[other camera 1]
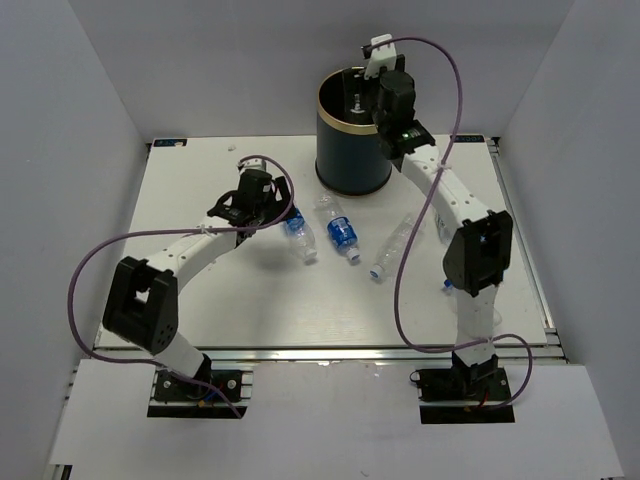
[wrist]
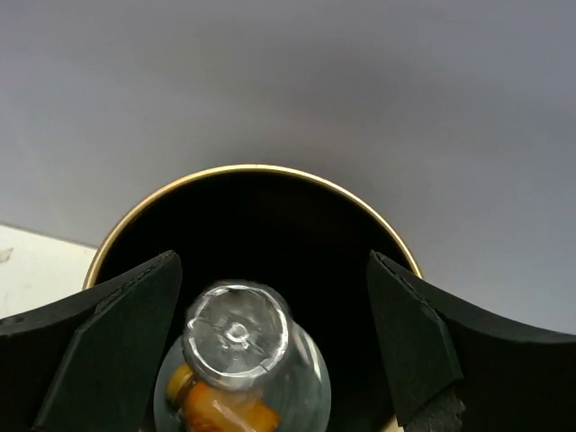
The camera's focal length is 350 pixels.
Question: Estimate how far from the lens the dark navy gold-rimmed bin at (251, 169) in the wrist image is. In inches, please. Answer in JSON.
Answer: {"value_in": 11.5}

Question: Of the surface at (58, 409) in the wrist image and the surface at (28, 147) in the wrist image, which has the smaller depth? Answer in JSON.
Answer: {"value": "surface at (58, 409) in the wrist image"}

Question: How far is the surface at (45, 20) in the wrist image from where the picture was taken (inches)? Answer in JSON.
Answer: {"value_in": 11.4}

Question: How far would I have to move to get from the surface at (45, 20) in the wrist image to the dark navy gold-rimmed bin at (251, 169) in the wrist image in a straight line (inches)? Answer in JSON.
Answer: {"value_in": 8.3}

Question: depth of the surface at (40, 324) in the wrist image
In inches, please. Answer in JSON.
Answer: {"value_in": 2.9}

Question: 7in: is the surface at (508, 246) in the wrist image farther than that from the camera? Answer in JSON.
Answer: {"value": true}

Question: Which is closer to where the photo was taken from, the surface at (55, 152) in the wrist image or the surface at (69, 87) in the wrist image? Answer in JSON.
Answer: {"value": "surface at (69, 87) in the wrist image"}

